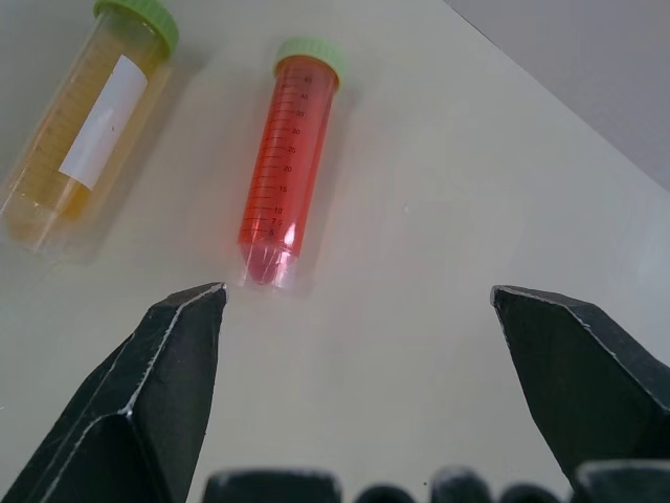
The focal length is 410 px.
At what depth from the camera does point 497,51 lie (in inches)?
10.94

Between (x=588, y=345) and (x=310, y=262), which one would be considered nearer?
(x=588, y=345)

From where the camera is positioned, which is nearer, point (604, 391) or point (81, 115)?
point (604, 391)

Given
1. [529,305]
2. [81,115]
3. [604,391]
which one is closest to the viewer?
[604,391]

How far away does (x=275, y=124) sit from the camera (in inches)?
7.59

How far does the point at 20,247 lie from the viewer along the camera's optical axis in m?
0.175

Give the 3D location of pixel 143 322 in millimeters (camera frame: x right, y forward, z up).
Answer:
(-32, 71, -12)

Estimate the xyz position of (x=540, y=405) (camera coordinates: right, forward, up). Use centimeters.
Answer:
(4.3, 8.1, -3.1)

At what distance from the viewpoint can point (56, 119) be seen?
6.68 inches

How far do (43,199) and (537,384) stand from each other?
0.183m

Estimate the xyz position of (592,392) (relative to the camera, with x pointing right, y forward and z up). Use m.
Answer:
(0.044, 0.067, -0.023)

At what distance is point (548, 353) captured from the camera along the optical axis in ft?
0.259

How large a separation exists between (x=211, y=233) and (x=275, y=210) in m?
0.036

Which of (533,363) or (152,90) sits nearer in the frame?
(533,363)

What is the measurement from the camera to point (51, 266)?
0.577ft

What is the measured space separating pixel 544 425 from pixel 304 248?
0.470ft

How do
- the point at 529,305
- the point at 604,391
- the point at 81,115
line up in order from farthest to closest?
the point at 81,115 → the point at 529,305 → the point at 604,391

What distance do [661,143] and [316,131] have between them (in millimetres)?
272

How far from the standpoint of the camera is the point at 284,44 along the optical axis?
8.04 inches

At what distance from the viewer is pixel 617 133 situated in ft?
0.950

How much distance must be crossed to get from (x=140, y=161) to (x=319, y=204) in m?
0.090

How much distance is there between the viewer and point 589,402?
0.068 metres
